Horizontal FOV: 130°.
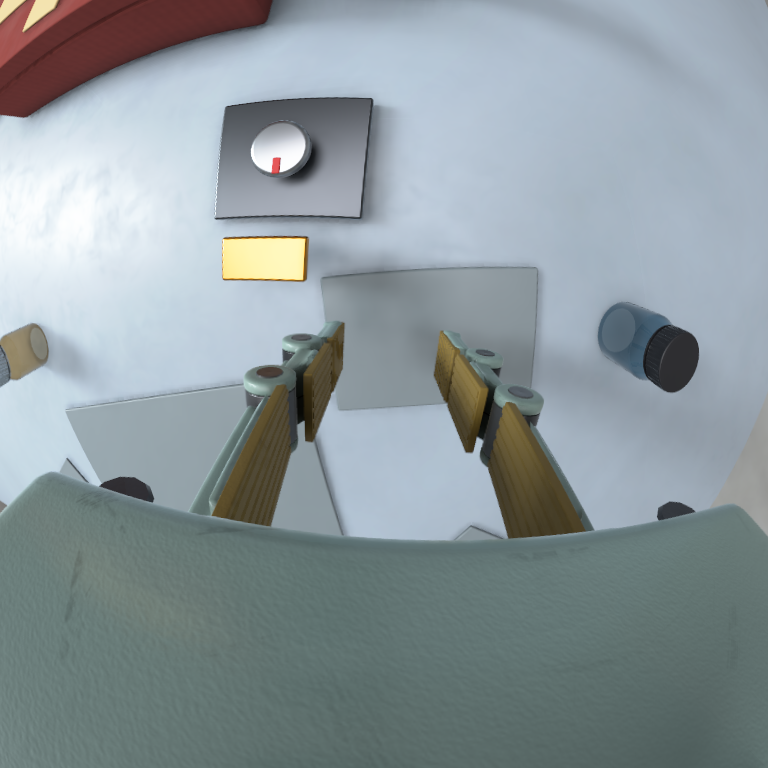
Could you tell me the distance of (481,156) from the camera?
218 mm

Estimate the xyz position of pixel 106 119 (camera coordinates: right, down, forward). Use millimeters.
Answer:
(-279, -266, 181)

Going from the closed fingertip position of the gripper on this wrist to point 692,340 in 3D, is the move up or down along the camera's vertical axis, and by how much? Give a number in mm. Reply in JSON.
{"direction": "up", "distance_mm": 20}

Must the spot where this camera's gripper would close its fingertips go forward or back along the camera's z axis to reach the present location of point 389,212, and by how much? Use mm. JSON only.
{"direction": "forward", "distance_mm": 39}

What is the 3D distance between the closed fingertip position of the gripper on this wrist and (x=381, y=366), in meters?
0.087

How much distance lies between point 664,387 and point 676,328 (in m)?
0.047

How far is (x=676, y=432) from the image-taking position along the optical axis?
12.76 inches

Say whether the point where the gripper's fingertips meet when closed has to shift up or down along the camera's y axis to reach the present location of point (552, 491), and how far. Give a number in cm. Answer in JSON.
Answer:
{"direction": "down", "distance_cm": 4.0}

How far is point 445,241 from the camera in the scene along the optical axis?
9.76 inches

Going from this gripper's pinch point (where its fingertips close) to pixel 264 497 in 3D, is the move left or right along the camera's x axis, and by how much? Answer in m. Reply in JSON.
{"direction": "left", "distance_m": 0.038}

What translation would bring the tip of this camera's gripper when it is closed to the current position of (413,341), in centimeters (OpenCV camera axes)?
(2.0, -2.2, 7.7)

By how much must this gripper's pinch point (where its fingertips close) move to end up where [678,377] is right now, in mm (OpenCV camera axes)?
(228, 8, -4)

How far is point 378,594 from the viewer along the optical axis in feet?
0.083

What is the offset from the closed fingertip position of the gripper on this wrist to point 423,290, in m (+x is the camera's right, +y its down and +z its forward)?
(0.027, -0.061, 0.060)

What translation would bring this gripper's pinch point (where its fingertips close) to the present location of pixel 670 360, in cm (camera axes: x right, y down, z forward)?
(21.1, -0.5, -0.9)

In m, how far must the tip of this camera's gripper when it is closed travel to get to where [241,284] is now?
0.156

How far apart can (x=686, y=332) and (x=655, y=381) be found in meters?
0.047

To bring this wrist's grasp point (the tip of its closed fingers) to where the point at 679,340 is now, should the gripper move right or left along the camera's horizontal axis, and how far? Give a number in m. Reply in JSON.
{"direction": "right", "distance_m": 0.217}

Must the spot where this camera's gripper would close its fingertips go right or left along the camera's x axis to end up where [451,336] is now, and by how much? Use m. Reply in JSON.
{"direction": "right", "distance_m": 0.037}

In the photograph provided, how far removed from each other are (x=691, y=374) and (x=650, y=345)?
1.96 inches
